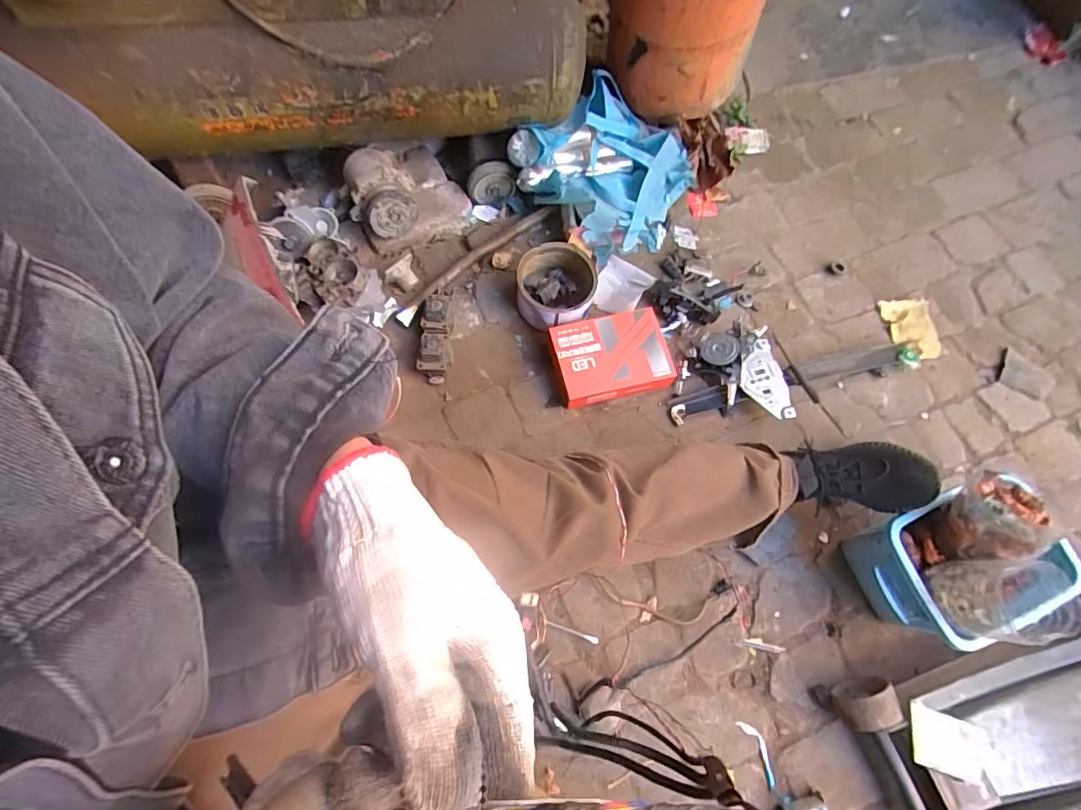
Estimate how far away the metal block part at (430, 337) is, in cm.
96.1
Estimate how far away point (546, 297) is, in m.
0.969
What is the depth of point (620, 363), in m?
0.930
